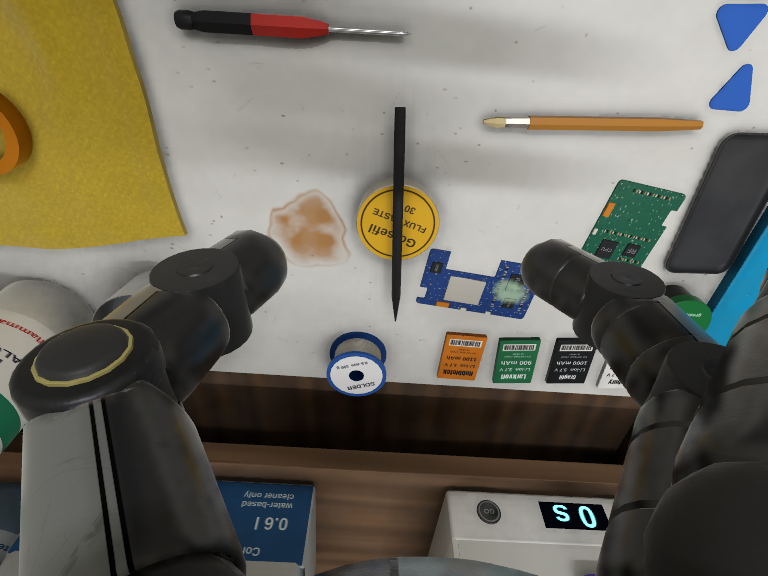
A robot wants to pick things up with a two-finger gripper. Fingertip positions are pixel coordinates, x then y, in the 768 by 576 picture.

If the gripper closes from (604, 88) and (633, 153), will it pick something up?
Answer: Yes

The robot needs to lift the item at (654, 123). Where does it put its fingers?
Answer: [[584, 147], [598, 96]]

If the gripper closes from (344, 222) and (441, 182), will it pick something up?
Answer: Yes

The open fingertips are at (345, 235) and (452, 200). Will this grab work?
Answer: Yes

